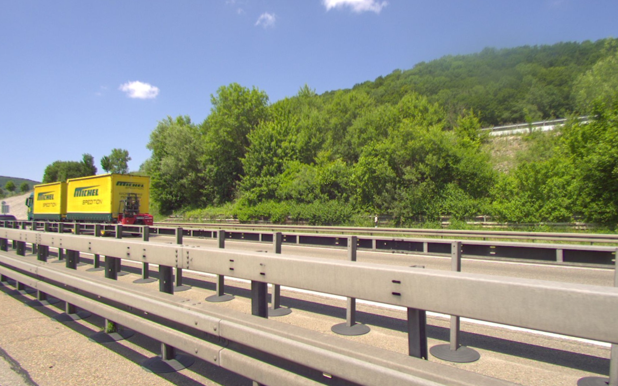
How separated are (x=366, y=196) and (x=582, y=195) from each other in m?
12.0

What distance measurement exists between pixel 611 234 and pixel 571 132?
41.7 feet

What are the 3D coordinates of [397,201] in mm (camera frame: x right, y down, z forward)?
(5637, 555, 24850)

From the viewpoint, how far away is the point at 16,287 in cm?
714

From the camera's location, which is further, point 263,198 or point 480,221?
point 263,198

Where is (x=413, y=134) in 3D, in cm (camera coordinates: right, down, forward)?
(647, -349, 2404)

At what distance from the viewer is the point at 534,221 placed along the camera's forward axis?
65.6 ft

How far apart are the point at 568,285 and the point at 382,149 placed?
59.0 ft

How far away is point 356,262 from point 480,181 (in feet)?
43.6

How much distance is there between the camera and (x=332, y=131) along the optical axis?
34.7 meters

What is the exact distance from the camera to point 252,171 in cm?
3282

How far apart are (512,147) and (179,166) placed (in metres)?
30.3

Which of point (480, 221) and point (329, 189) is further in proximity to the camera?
point (329, 189)

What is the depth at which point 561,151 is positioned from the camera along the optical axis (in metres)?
22.9

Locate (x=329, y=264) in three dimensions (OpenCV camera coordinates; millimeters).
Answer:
(608, 2057, 11383)

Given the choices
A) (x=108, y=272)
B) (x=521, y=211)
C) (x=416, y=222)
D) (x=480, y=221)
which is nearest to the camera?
(x=108, y=272)

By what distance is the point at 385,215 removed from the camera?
2496cm

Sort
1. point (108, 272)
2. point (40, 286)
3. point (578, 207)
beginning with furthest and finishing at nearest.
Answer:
point (578, 207)
point (108, 272)
point (40, 286)

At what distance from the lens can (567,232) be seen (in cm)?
1904

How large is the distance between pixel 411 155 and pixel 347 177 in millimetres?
4879

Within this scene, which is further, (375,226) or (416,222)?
(375,226)

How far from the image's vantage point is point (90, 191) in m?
26.6

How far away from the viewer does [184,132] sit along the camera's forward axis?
39.1 meters
